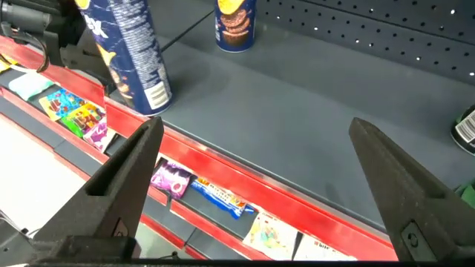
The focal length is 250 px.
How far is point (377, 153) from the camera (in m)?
0.102
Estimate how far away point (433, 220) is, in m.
0.073
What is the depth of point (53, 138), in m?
1.205
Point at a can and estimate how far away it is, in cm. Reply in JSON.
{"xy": [117, 18], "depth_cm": 22.4}
